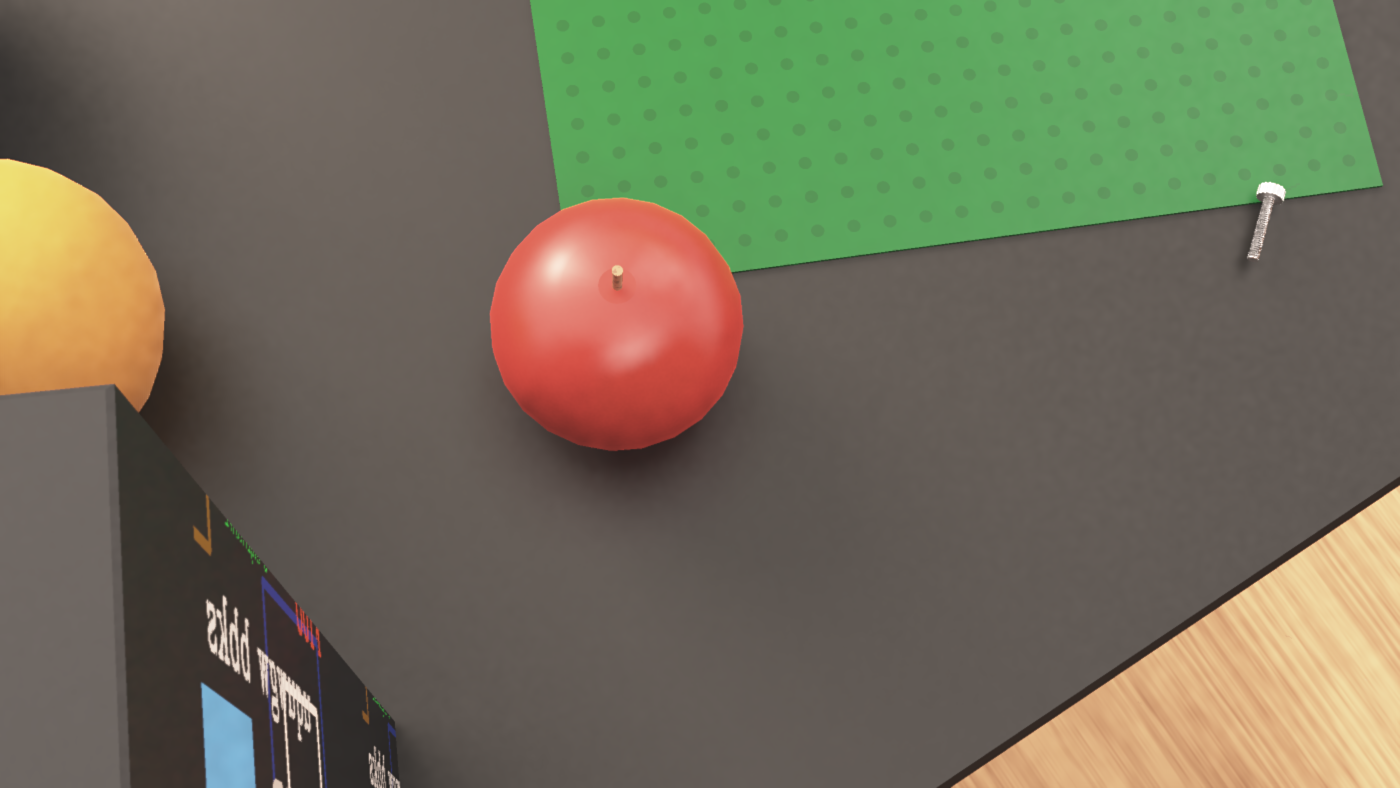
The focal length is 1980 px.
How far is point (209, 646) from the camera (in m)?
0.249
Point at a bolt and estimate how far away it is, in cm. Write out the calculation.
Position in the image: (1267, 199)
Opposite edges: (1251, 261), (1273, 183)
Span in the image = √((1273 - 1251)² + (261 - 183)²) = 81 px
Physical span ≈ 2.2 cm
Depth = focal length · physical span / span in the image = 1980 · 2.2 / 81 = 53.8 cm
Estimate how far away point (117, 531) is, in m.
0.205
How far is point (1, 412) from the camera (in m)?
0.208
